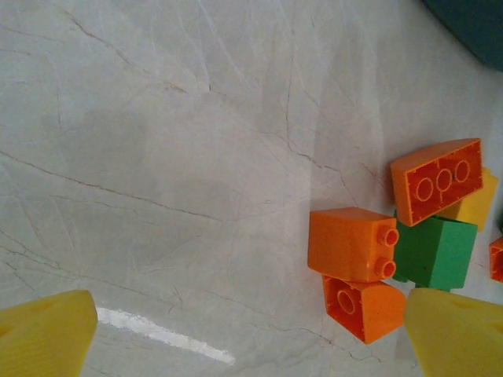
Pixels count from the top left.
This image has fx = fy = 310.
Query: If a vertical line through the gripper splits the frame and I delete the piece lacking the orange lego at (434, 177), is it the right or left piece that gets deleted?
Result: Left.
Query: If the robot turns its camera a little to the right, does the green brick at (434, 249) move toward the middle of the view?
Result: Yes.
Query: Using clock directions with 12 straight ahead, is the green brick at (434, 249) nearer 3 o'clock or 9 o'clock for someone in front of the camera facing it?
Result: 9 o'clock.
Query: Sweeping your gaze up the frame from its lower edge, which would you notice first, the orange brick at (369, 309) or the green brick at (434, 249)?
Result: The orange brick.
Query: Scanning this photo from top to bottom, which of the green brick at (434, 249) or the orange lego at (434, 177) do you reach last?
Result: The green brick.
